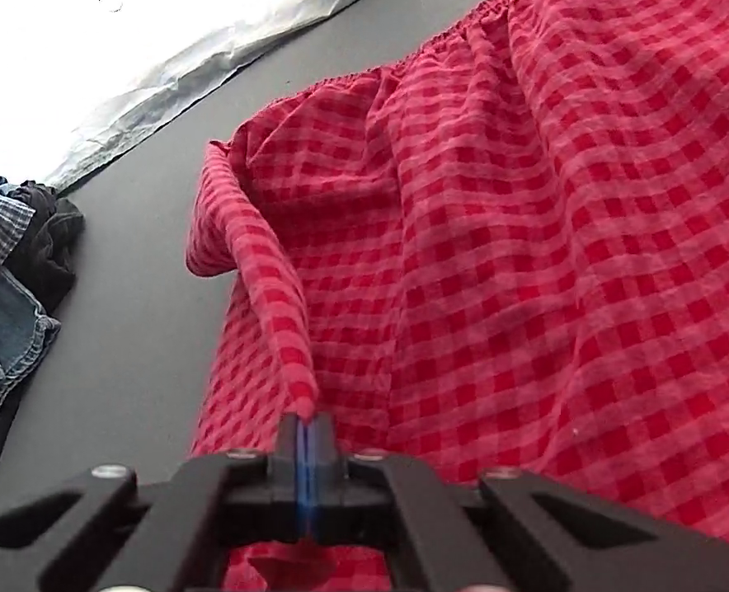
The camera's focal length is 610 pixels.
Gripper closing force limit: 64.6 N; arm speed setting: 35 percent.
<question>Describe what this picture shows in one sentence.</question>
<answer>A black gripper is pinching a fold of red checked fabric on a grey surface, with some dark and denim-like clothing at the left and a bright white area at the top left.</answer>
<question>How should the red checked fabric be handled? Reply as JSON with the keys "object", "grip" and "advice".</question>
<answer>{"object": "red checked fabric", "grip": "gentle pinch on a fold", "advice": "Lift slowly and avoid pulling hard on the gathered edge so the fabric does not stretch or snag."}</answer>
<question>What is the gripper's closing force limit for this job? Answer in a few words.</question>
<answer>64.6 N</answer>
<question>Estimate the camera's range to the spot at pixel (426, 222).</question>
<answer>25.4 centimeters</answer>
<question>Out of the point at pixel (586, 279) and the spot at pixel (539, 217), which is closer in?</question>
<answer>the point at pixel (586, 279)</answer>
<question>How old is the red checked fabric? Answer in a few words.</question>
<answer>Can't tell from the photo.</answer>
